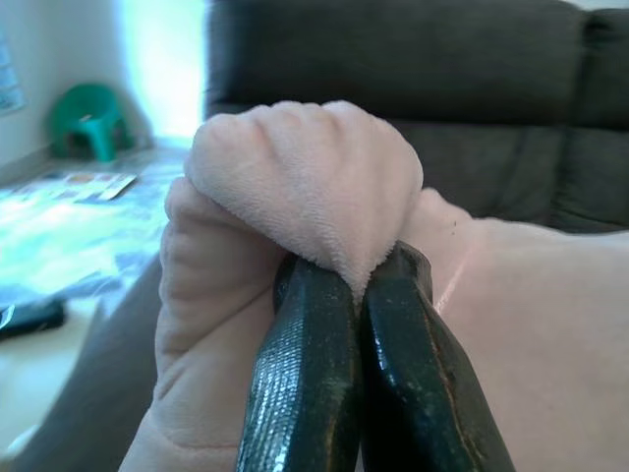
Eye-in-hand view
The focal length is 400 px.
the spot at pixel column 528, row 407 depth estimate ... 4 inches
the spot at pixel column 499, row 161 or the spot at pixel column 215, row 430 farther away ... the spot at pixel column 499, row 161
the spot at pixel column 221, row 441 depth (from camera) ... 4 inches
